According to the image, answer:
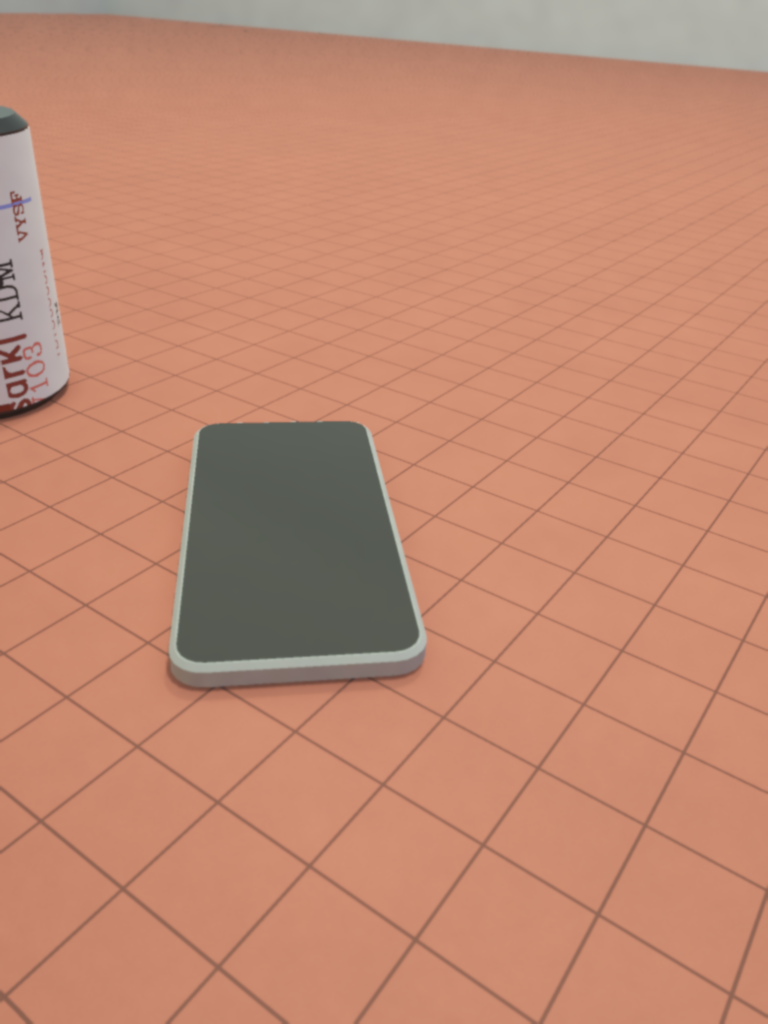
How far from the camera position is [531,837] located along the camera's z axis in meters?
0.182

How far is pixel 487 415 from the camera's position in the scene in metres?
0.365

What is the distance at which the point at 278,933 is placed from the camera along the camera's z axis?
161 mm

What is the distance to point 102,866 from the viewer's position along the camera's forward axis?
172 millimetres

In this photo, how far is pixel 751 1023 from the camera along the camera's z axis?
0.151 metres

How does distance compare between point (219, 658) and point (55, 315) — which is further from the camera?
point (55, 315)

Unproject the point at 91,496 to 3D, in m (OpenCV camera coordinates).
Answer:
(-0.103, -0.005, 0.293)

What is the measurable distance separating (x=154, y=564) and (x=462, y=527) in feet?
0.337

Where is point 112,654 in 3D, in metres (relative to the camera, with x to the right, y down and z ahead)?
(-0.073, 0.038, 0.225)

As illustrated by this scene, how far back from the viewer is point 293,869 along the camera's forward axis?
0.173 m

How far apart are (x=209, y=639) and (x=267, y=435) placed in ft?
0.390

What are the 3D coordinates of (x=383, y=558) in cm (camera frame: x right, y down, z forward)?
(0.0, 1.4, 25.5)

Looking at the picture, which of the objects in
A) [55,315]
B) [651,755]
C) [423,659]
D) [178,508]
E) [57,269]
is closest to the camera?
[651,755]

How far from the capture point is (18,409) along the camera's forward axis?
1.112 feet

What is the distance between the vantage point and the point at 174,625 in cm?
22.5

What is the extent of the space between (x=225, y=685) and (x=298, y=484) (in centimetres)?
9.4

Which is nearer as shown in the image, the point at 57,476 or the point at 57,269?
the point at 57,476

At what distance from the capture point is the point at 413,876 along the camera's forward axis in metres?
0.173

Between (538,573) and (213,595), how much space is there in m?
0.102

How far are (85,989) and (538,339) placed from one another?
1.225 ft

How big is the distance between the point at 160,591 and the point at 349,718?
76 mm

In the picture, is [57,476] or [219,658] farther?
[57,476]

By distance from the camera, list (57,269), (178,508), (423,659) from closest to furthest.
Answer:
(423,659), (178,508), (57,269)
